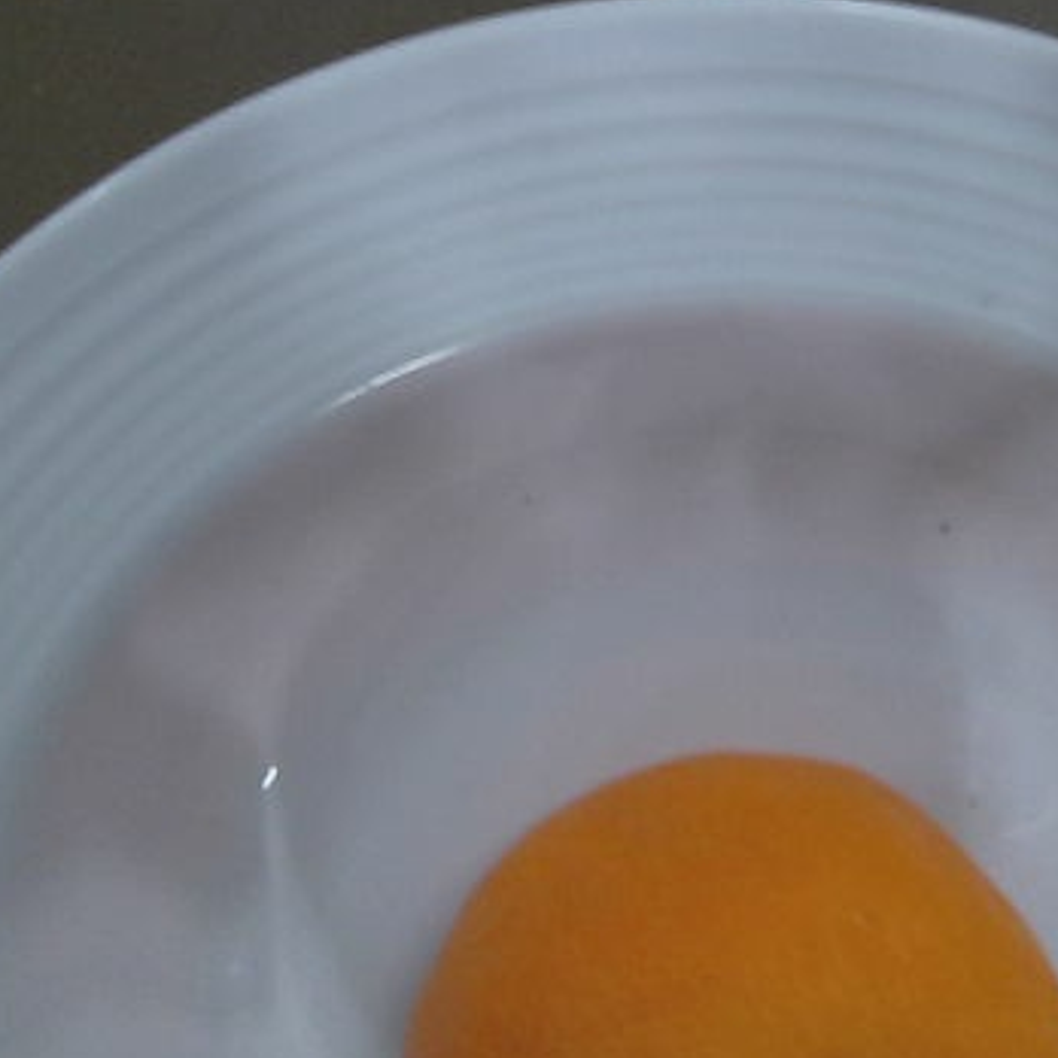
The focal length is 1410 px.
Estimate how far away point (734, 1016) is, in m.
0.123
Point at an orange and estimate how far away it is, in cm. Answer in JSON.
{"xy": [731, 910], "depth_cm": 13.4}
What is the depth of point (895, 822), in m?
0.153
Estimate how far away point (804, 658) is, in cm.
16.4
